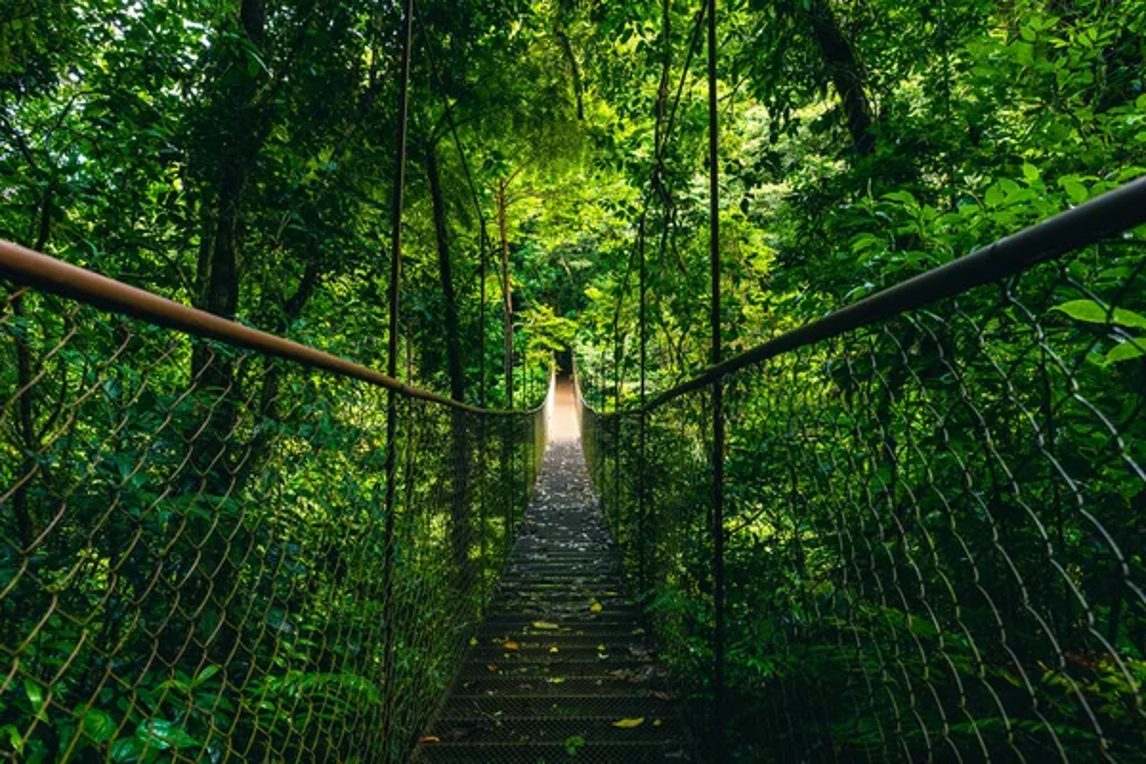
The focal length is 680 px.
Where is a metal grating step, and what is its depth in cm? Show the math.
Location: (552, 730)
Edges: (428, 730), (680, 730)
Apparent span = 680 - 428 = 252 px
Actual span ~ 80.0 cm
Depth = focal length * actual span / apparent span = 680 * 80.0 / 252 = 215.9 cm
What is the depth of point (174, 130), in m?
2.294
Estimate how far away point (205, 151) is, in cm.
231.5
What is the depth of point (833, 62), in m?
2.935
